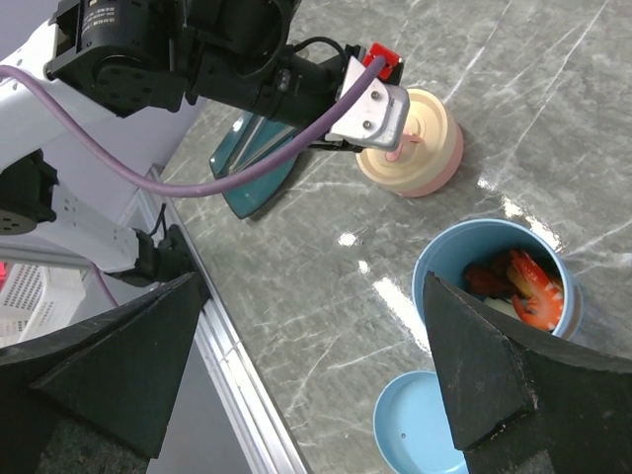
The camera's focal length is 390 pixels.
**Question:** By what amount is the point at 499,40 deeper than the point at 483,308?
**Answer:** 0.357 m.

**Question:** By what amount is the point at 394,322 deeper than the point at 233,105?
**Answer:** 0.163 m.

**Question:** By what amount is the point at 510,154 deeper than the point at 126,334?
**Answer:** 0.335 m.

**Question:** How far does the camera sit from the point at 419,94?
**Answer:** 0.435 m.

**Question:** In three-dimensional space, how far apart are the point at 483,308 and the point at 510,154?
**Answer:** 0.381 m.

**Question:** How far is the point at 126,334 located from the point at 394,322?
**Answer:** 0.411 m.

